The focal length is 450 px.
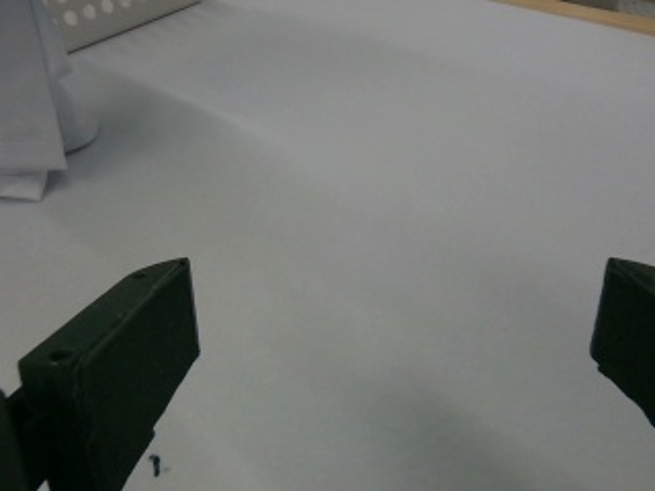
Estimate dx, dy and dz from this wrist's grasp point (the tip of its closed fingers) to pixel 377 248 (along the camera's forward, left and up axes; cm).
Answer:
(7.3, -0.6, 0.5)

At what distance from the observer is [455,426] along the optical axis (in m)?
0.132

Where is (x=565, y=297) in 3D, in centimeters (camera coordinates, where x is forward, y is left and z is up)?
(16.1, -8.9, -2.0)

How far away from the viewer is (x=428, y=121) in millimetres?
248

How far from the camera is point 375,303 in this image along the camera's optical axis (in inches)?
6.55

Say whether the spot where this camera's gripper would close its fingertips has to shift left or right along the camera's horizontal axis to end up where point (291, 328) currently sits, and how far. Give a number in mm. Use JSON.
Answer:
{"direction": "left", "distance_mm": 28}

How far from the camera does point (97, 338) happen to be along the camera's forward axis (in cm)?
6.4

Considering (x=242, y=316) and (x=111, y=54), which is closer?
(x=242, y=316)

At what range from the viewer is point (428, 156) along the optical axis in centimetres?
22.5

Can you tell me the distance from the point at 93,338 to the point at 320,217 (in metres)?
0.142

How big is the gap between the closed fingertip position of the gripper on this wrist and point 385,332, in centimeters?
5.2

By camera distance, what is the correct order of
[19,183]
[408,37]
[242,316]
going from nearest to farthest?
[242,316] < [19,183] < [408,37]

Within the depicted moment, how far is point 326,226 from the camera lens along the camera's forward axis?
19.7 cm

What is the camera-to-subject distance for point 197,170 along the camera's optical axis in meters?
0.231

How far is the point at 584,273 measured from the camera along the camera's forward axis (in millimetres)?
167

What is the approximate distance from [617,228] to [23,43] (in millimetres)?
265

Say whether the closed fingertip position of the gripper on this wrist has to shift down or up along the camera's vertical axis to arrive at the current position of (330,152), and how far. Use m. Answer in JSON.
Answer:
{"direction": "up", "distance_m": 0.055}

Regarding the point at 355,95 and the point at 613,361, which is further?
the point at 355,95

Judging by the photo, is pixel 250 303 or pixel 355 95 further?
pixel 355 95

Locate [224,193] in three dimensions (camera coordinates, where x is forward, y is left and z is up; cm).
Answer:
(21.8, 4.9, 2.5)

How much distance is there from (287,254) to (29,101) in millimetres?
138

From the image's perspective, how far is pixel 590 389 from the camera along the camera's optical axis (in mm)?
136

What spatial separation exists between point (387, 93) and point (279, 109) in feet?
0.220

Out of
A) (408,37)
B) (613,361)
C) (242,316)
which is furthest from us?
(408,37)

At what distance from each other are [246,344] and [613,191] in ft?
0.577

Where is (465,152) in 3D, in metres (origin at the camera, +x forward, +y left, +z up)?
(0.226, -0.072, 0.048)

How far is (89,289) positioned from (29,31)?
0.368ft
